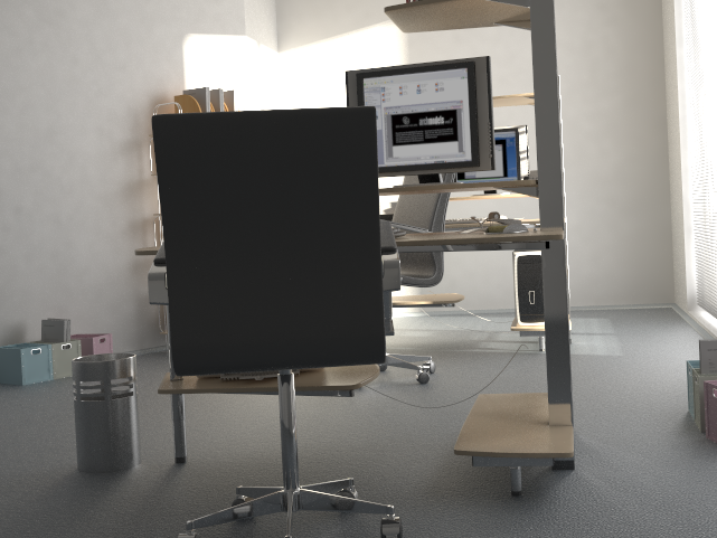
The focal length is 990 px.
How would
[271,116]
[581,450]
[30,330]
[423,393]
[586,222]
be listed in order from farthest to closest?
1. [586,222]
2. [30,330]
3. [423,393]
4. [581,450]
5. [271,116]

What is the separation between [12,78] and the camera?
5719 millimetres

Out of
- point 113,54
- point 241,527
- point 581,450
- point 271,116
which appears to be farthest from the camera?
point 113,54

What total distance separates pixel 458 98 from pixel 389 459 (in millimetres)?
1209

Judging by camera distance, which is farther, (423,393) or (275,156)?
(423,393)

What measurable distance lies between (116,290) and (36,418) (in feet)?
6.37

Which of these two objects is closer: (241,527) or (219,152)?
(219,152)

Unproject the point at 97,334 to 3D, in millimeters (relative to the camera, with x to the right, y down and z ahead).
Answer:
(-1502, 379, 5869)

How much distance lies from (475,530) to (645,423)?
1306 millimetres

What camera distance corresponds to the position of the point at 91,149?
6.12 metres

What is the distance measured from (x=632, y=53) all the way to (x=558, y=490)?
208 inches

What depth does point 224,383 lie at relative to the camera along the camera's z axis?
3291 mm

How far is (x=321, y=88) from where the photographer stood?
786cm

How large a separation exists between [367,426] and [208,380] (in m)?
0.74

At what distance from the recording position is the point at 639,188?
7394mm

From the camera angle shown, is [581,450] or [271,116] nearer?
[271,116]

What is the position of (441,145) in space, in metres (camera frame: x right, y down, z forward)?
(0.28, -0.41, 3.28)

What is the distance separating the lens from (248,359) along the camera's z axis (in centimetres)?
230

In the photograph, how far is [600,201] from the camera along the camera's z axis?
746 cm

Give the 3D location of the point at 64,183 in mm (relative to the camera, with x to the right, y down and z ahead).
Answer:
(-1732, -505, 5976)

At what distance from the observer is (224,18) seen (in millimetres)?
6971

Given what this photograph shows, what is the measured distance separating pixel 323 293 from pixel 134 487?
1228mm

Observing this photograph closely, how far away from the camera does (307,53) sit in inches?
310
